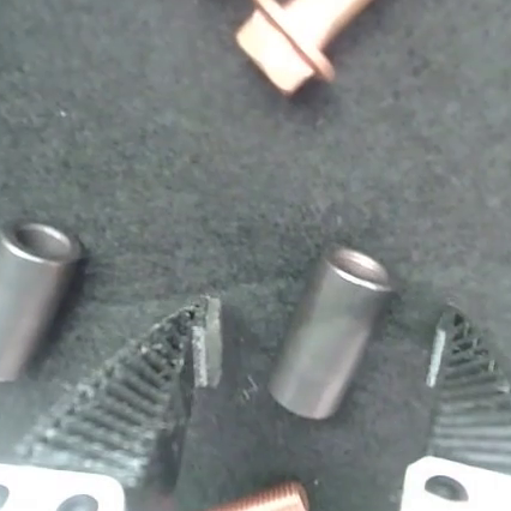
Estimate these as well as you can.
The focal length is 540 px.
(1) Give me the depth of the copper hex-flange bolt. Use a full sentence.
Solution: The distance from the camera to the copper hex-flange bolt comes out to 4.0 inches.
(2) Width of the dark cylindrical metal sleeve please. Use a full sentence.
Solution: The true width of the dark cylindrical metal sleeve is 0.7 inches.
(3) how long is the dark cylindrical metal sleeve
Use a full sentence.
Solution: The object referred to as the dark cylindrical metal sleeve is roughly 1.6 inches long.
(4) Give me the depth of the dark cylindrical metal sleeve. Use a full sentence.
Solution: From the lens, the dark cylindrical metal sleeve is about 4.6 inches away.
